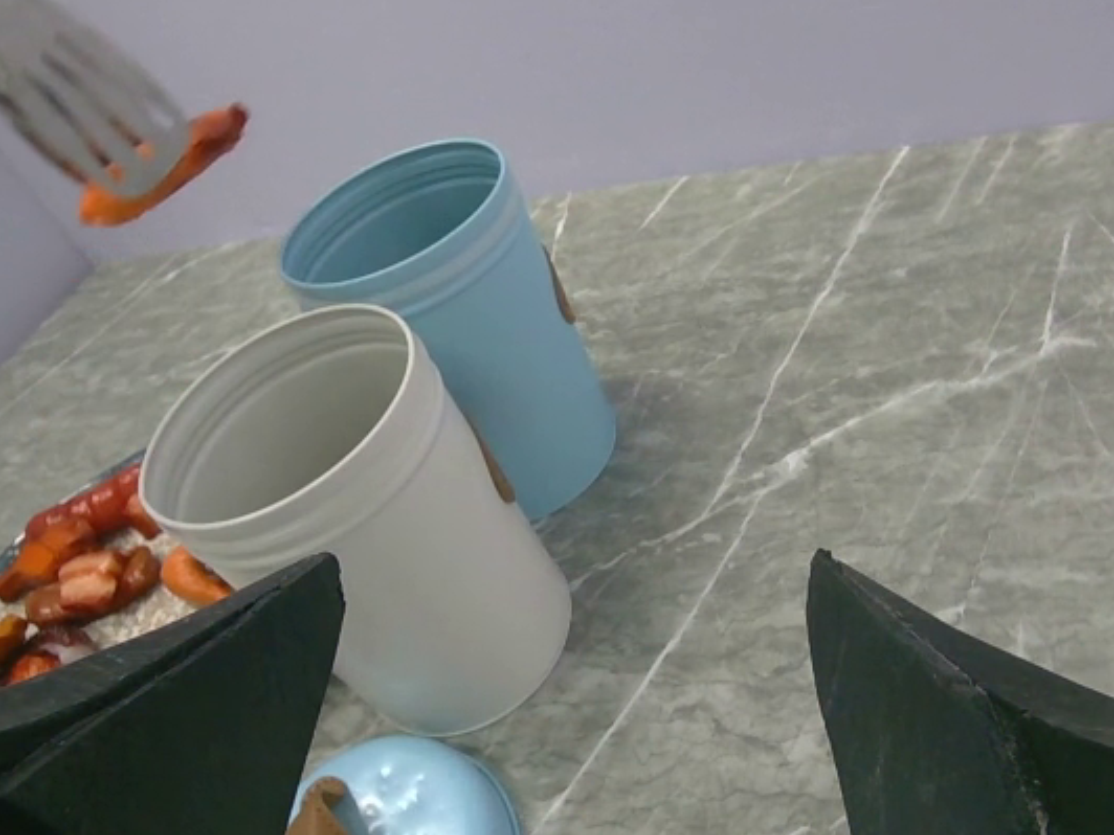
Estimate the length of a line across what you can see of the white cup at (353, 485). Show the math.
Actual size ≈ 18.2 cm
Endpoints: (216, 366), (556, 661)
Size in pixels = √((556 - 216)² + (661 - 366)²) = 450 px
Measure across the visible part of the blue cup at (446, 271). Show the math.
Actual size ≈ 17.6 cm
Endpoints: (349, 180), (614, 427)
Size in pixels = √((614 - 349)² + (427 - 180)²) = 362 px
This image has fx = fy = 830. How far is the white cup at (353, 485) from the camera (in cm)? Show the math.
Distance from the camera = focal length × actual size / size in pixels = 830 × 18.2 / 450 = 33.6 cm
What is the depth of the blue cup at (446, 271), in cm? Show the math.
Distance from the camera = focal length × actual size / size in pixels = 830 × 17.6 / 362 = 40.4 cm
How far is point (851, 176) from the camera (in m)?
0.528
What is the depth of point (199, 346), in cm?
65.5
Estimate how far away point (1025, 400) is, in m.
0.374
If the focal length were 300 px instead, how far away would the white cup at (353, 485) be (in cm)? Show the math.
Distance from the camera = focal length × actual size / size in pixels = 300 × 18.2 / 450 = 12.1 cm
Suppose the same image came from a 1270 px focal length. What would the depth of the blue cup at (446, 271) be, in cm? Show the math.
Distance from the camera = focal length × actual size / size in pixels = 1270 × 17.6 / 362 = 61.7 cm
